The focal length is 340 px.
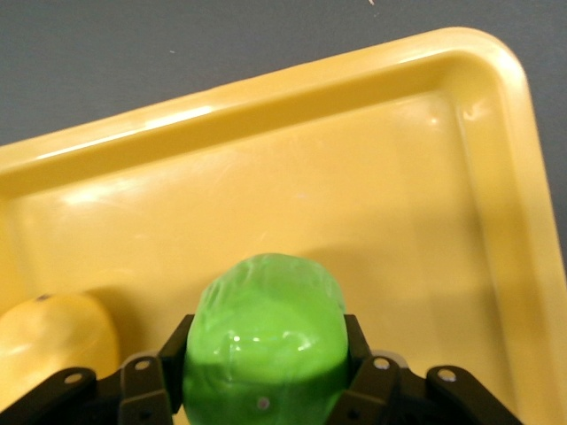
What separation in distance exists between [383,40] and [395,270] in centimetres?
13.8

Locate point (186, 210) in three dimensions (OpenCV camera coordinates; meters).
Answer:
(-0.061, -0.002, 0.211)

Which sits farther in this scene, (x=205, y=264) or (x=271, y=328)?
(x=205, y=264)

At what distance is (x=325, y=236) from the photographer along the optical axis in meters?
0.21

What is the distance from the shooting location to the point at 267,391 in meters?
0.12

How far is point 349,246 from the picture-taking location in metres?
0.21

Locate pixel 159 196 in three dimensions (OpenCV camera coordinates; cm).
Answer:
(-7.8, -1.1, 21.1)

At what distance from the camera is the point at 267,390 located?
11.9 centimetres

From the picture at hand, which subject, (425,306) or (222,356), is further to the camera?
(425,306)

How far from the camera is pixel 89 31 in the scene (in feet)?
0.68

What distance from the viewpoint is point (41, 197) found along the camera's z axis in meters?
0.21

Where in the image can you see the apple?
(264, 341)

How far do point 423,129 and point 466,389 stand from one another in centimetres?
14.8

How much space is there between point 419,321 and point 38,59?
28.5 centimetres

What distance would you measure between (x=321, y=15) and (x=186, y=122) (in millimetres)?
103

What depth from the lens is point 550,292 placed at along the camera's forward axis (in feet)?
0.60

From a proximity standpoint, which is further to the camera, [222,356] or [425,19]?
[425,19]

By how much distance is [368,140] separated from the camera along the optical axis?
20.4cm
